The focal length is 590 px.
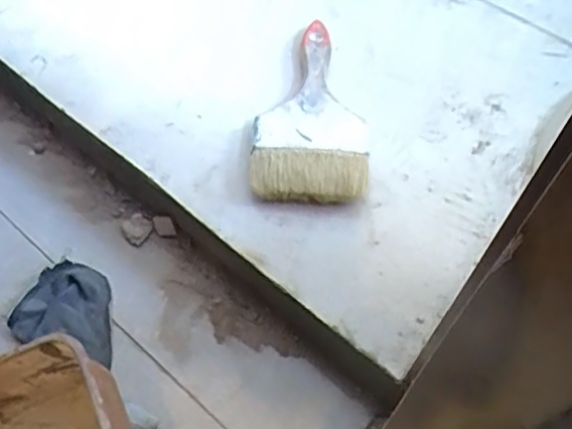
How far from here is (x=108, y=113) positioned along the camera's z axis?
0.530m

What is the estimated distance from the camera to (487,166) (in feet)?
1.666

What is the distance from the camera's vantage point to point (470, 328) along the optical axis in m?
0.220

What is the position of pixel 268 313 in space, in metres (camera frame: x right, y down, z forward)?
(-0.014, 0.079, 0.476)

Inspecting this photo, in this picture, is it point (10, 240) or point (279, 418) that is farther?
point (10, 240)

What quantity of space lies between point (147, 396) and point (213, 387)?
50 millimetres

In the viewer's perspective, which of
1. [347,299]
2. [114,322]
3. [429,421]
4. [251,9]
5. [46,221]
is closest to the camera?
[429,421]

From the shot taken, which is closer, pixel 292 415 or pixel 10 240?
pixel 292 415

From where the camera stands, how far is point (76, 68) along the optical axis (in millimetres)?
554

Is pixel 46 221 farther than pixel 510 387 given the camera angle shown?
Yes

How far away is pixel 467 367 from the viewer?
0.230 metres

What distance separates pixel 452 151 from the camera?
19.63 inches

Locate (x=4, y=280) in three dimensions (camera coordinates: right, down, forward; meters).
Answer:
(-0.237, 0.056, 0.501)

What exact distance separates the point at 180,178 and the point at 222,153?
0.137 ft

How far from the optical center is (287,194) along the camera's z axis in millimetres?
473

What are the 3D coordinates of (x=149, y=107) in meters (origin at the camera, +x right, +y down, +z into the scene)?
(-0.126, -0.099, 0.548)

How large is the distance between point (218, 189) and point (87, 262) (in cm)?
13.0

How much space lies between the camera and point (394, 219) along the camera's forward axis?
46.9 centimetres

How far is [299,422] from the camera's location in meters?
0.439

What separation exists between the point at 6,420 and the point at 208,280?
178 mm

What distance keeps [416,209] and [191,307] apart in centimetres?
19.9

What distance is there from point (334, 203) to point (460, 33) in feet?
0.696

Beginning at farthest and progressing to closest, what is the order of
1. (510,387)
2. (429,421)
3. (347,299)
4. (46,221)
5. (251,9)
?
(251,9)
(46,221)
(347,299)
(429,421)
(510,387)
